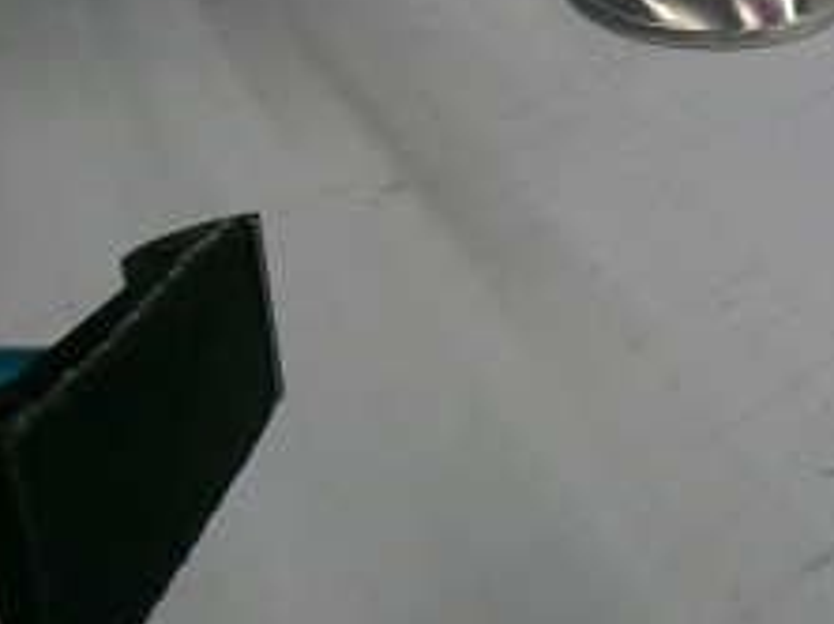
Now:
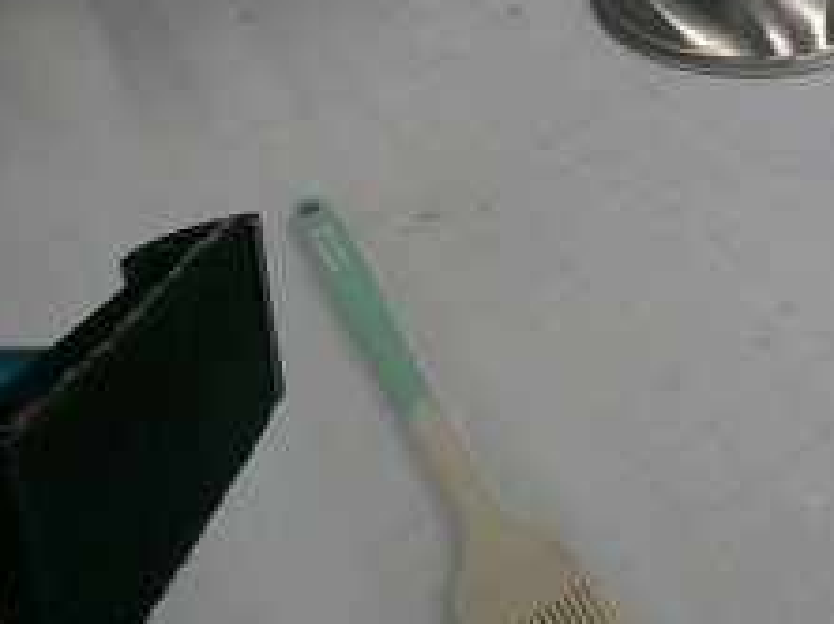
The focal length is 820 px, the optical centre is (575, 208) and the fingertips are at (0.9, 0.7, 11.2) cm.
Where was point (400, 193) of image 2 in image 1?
[366, 166]
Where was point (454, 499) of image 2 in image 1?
[418, 458]
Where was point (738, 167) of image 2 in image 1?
[705, 135]
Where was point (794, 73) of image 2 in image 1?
[764, 43]
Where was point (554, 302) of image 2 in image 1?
[520, 268]
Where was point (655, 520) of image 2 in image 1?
[619, 474]
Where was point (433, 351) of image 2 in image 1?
[400, 317]
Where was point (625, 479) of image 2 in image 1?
[589, 435]
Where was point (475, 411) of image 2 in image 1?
[441, 373]
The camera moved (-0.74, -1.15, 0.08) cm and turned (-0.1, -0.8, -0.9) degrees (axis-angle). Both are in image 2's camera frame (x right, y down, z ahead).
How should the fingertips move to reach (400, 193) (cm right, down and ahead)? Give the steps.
In image 1: (366, 166)
Lens distortion: small
Without the rotation = (366, 166) rotated by (0.1, 0.8, 0.9) degrees = (379, 162)
Parallax in y = 162 - 193 = -31 px
Pixels from centre = 162 - 208 = -46 px
Depth = (focal length * move down - pixels from centre * move ahead) / parallax = (820 * (-1.15) - (-46) * 0.08) / (-31) = (-943 - (-3.68)) / (-31) = -939.32 / (-31) = 30.3 cm
Right of the camera = (x - centre x) * depth / focal length = (400 - 575) * 30.3 / 820 = -6.5 cm
Down from the camera = (y - centre y) * depth / focal length = (193 - 208) * 30.3 / 820 = -0.6 cm
From the fingertips = (right, down, depth) - fingertips = (-6.5, -0.6, 30.3) - (0.9, 0.7, 11.2) = (-7.4, -1.3, 19.1) cm
Would the fingertips close on that exact spot? no
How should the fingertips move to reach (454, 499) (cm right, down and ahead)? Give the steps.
In image 1: (418, 458)
Lens distortion: small
Without the rotation = (418, 458) rotated by (0.1, 0.8, 0.9) degrees = (426, 453)
Parallax in y = 453 - 499 = -46 px
Pixels from centre = 453 - 208 = 245 px
Depth = (focal length * move down - pixels from centre * move ahead) / parallax = (820 * (-1.15) - 245 * 0.08) / (-46) = (-943 - 19.6) / (-46) = -962.6 / (-46) = 20.9 cm
Right of the camera = (x - centre x) * depth / focal length = (454 - 575) * 20.9 / 820 = -3.1 cm
Down from the camera = (y - centre y) * depth / focal length = (499 - 208) * 20.9 / 820 = 7.4 cm
From the fingertips = (right, down, depth) - fingertips = (-3.1, 7.4, 20.9) - (0.9, 0.7, 11.2) = (-4.0, 6.7, 9.7) cm
Would the fingertips close on that exact spot? no
